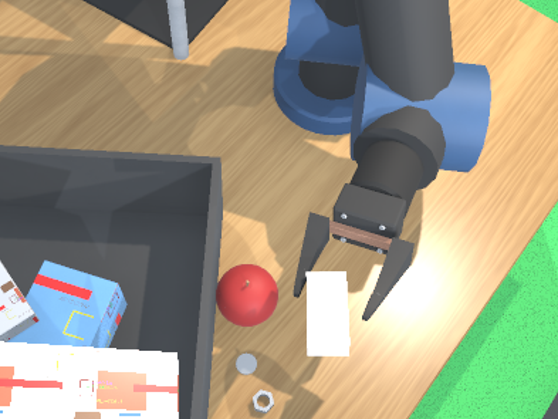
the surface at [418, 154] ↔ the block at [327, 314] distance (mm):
185
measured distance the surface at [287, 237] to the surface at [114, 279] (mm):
193
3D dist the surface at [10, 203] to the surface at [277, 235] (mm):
296
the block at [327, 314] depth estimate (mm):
540
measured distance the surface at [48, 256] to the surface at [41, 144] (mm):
145
